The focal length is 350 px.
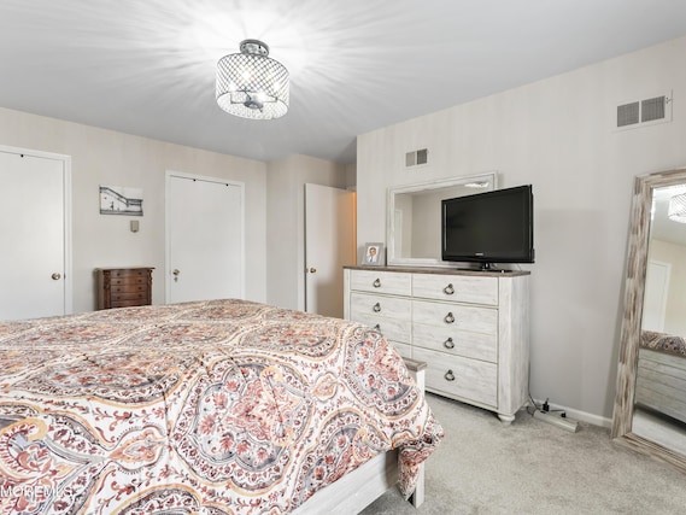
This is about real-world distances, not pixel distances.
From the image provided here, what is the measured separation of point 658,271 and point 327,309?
11.0 feet

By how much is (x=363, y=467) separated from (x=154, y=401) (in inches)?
35.3

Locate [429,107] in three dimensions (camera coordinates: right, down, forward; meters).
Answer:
(0.76, -1.30, 3.10)

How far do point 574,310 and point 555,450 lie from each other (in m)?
0.94

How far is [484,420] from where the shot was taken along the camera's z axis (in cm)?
243

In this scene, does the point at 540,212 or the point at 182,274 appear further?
the point at 182,274

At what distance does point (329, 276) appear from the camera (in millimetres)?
4720

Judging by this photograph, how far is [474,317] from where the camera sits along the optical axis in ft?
8.28

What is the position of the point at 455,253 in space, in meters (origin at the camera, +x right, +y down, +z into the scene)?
(0.91, -0.03, 2.89)

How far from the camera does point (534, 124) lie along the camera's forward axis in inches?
105

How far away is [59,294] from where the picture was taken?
3.28 m

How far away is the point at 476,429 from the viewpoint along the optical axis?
7.52 ft

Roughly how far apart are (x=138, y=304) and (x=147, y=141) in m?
1.77

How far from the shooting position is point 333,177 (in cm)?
498

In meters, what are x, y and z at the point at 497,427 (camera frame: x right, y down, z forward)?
(1.01, 1.11, 2.33)

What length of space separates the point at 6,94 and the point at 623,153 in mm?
4538

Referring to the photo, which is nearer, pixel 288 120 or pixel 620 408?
pixel 620 408

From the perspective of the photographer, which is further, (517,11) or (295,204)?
(295,204)

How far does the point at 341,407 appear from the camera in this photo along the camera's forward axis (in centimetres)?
128

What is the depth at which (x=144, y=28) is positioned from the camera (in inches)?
76.9

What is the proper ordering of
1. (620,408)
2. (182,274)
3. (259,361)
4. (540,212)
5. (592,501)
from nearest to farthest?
(259,361)
(592,501)
(620,408)
(540,212)
(182,274)

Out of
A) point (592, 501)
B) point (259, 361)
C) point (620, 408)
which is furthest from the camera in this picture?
point (620, 408)

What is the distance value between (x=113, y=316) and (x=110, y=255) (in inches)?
84.7
